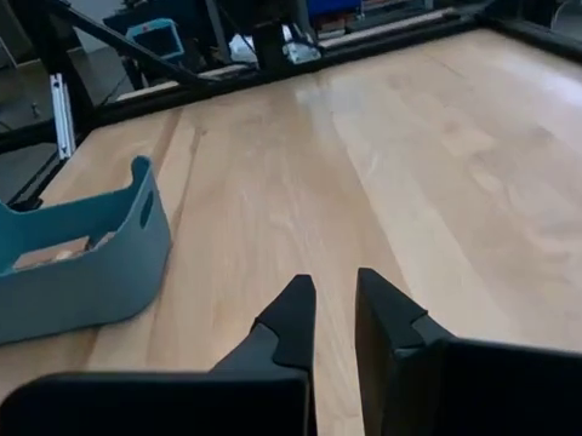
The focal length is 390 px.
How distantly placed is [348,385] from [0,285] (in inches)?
9.19

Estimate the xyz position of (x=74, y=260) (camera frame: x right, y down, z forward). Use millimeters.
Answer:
(-143, 28, 251)

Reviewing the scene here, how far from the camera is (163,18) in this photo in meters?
2.378

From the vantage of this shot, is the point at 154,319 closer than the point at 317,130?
Yes

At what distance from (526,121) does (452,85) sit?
138 mm

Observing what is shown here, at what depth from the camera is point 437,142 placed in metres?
0.417

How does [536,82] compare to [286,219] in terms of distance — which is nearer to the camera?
[286,219]

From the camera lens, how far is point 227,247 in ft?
1.146

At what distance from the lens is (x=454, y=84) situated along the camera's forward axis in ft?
1.726

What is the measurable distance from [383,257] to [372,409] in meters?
0.226

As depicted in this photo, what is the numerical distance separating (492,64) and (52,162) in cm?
69.4

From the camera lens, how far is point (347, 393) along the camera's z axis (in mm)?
221

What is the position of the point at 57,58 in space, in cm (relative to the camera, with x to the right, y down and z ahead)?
(-39.5, -27.0, 64.3)

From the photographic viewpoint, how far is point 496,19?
25.80 inches

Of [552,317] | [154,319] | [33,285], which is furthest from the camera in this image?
[154,319]

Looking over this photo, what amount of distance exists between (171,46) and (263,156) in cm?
232.3

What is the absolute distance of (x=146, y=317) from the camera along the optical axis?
0.982ft

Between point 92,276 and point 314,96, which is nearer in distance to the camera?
point 92,276

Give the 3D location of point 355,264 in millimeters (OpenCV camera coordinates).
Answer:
(49, 36, 300)

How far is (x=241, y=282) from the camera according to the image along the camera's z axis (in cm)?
31.0

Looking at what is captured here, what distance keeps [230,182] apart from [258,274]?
161 mm

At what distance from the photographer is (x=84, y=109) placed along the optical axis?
2.300ft

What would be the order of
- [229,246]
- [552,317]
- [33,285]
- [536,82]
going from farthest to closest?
[536,82], [229,246], [33,285], [552,317]
